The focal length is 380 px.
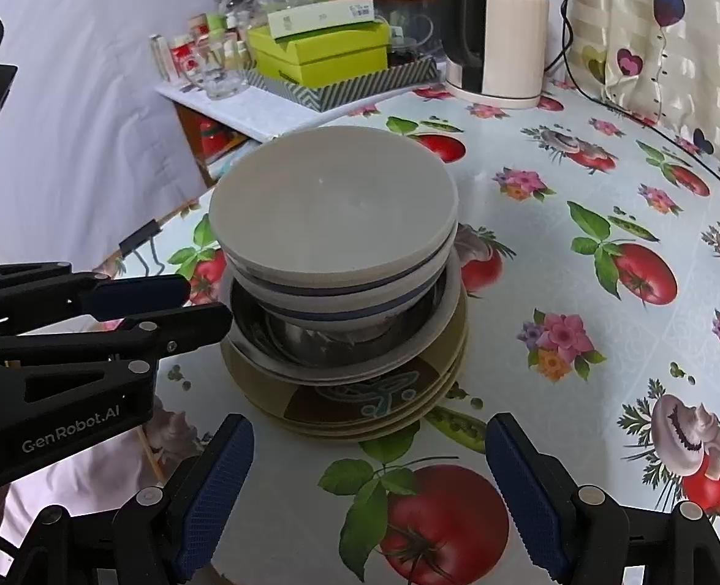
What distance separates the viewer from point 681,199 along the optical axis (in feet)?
1.000

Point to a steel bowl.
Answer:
(307, 340)

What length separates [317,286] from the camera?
13.2cm

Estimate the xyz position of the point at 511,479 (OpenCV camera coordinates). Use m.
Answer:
(0.041, 0.050, 0.086)

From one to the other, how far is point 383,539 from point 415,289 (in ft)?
0.410

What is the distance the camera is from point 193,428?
0.207 meters

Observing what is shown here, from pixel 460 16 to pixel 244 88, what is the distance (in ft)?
1.392

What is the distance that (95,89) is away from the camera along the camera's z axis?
2.348 ft

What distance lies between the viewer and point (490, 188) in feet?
1.059

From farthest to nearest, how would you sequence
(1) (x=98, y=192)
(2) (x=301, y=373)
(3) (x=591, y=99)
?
(1) (x=98, y=192)
(3) (x=591, y=99)
(2) (x=301, y=373)

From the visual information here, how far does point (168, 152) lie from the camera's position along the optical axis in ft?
3.192

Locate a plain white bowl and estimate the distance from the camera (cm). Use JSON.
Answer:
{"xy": [334, 209], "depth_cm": 15.9}

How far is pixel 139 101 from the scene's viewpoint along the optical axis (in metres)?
0.825

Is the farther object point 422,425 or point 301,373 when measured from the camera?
point 422,425

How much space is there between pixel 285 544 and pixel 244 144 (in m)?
0.936

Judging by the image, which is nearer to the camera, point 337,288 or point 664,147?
point 337,288

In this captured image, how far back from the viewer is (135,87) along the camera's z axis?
2.593ft

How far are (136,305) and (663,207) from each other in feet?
1.504

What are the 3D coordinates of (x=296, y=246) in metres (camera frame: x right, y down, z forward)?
(-0.024, -0.017, 0.141)
